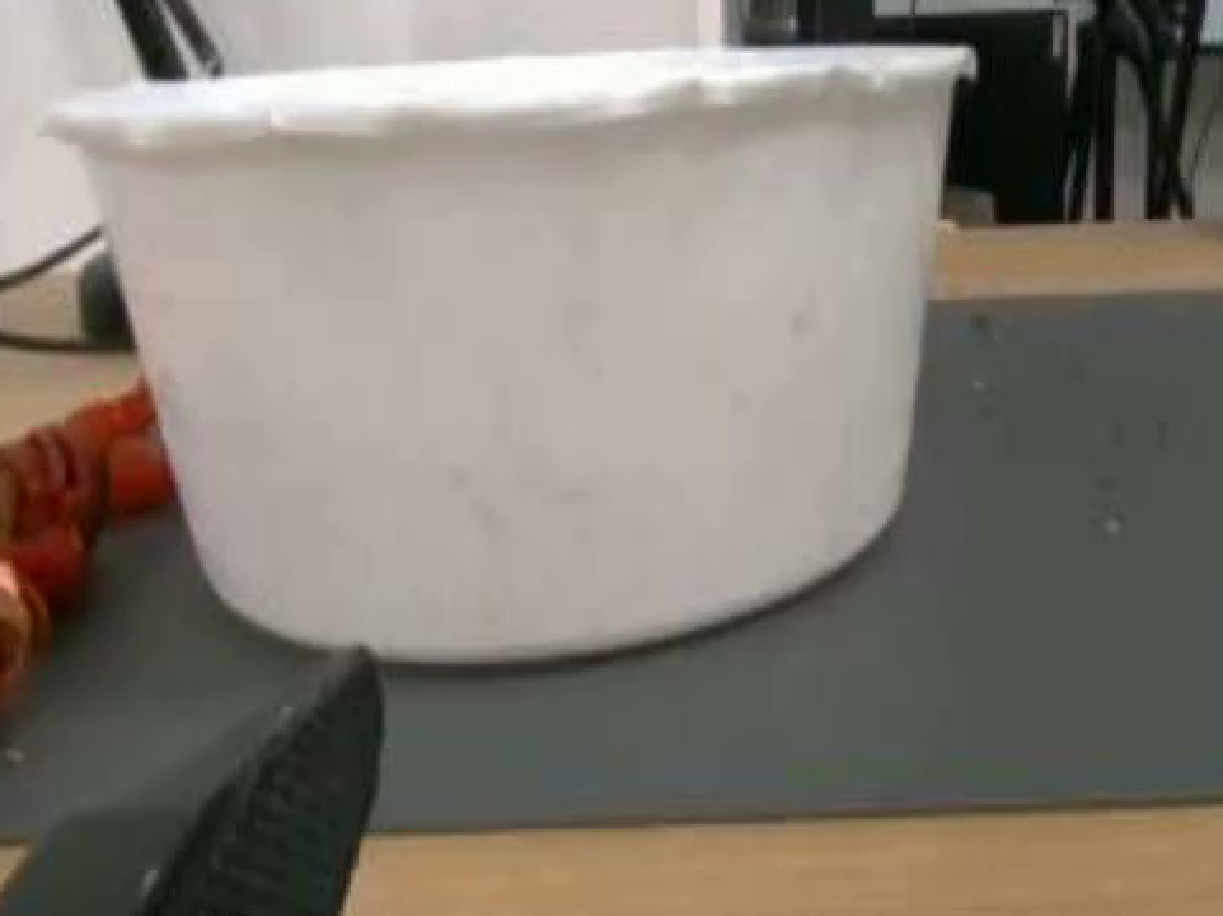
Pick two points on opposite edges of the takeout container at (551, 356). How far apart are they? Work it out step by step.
Actual size ≈ 17.1 cm
Edge pixels: (150, 379), (919, 336)
Size in the image = √((919 - 150)² + (379 - 336)²) = 770 px
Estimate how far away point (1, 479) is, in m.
0.301
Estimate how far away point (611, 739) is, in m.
0.237
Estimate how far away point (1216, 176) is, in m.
2.640
